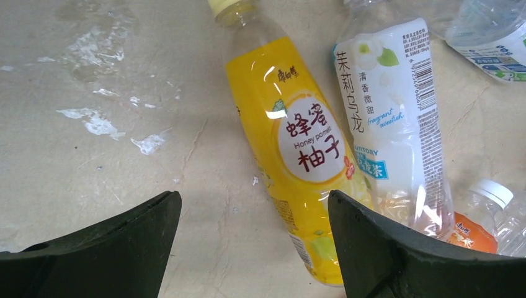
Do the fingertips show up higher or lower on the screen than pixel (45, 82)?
Lower.
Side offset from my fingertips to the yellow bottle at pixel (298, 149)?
26 millimeters to the right.
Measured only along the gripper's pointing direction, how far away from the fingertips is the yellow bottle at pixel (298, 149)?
28 millimeters.
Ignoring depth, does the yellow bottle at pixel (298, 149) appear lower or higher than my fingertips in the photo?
Higher.
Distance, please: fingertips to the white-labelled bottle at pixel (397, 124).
104 millimeters.
